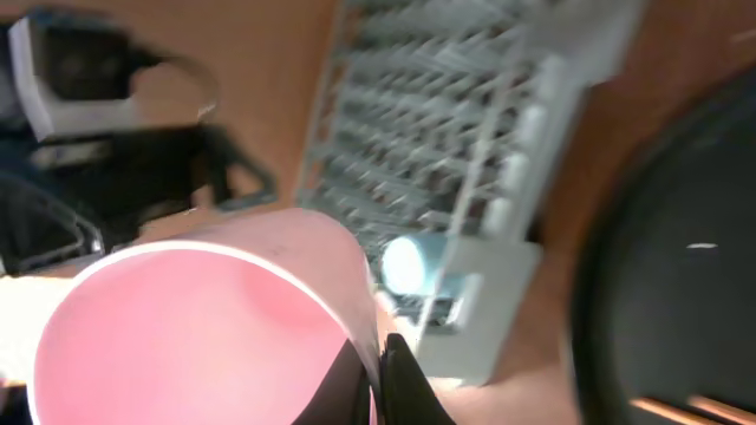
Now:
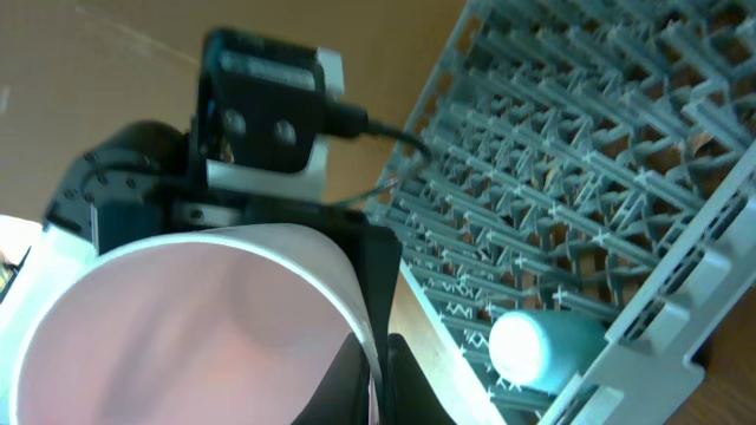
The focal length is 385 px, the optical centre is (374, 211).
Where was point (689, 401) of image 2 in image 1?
[535, 273]
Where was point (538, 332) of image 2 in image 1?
[416, 246]
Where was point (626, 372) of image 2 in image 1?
[475, 257]
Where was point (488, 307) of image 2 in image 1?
hidden
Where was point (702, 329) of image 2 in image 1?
[523, 213]
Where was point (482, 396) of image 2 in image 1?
[407, 322]
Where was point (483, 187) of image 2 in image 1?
[389, 152]
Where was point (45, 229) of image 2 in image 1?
out of view
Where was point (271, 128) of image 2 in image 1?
moved
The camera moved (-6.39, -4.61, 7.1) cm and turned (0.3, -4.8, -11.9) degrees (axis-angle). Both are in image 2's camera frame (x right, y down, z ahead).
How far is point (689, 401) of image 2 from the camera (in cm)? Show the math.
In image 1: (535, 273)
Lens distortion: small
Without the rotation = (535, 273) rotated by (-0.3, 4.8, 11.9) degrees = (557, 314)
Shift in x = 557 − 689 = -132 px
Pixels from centre = 557 − 374 = 183 px
Depth = (focal length × move right − pixels from centre × move ahead) ÷ shift = (385 × (-6.39) − 183 × 7.1) ÷ (-132) = (-2460.15 − 1299.3) ÷ (-132) = -3759.45 ÷ (-132) = 28.5 cm
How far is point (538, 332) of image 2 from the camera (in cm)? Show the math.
In image 1: (416, 246)
Lens distortion: small
Without the rotation = (416, 246) rotated by (-0.3, 4.8, 11.9) degrees = (440, 260)
Shift in x = 440 − 538 = -98 px
Pixels from centre = 440 − 374 = 66 px
Depth = (focal length × move right − pixels from centre × move ahead) ÷ shift = (385 × (-6.39) − 66 × 7.1) ÷ (-98) = (-2460.15 − 468.6) ÷ (-98) = -2928.75 ÷ (-98) = 29.9 cm
